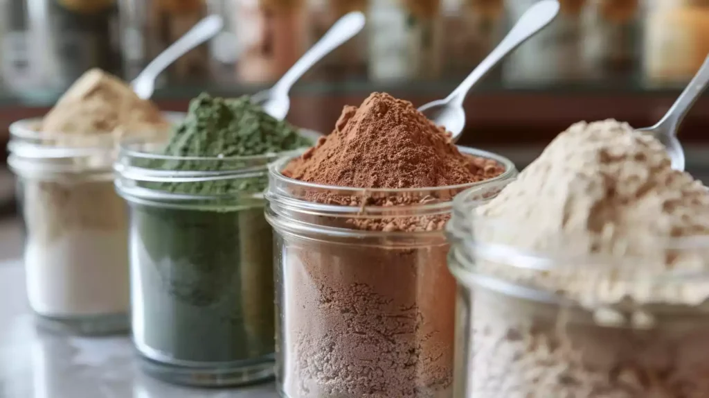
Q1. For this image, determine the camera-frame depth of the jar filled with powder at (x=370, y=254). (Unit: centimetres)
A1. 36.0 cm

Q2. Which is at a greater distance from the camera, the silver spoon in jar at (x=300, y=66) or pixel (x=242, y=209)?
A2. the silver spoon in jar at (x=300, y=66)

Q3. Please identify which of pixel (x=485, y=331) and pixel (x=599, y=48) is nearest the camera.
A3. pixel (x=485, y=331)

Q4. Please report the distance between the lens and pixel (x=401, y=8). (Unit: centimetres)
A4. 63.7 cm

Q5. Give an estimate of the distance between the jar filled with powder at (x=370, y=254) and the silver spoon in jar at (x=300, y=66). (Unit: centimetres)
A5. 15.2 cm

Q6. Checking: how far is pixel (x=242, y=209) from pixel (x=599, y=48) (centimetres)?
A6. 32.5 cm

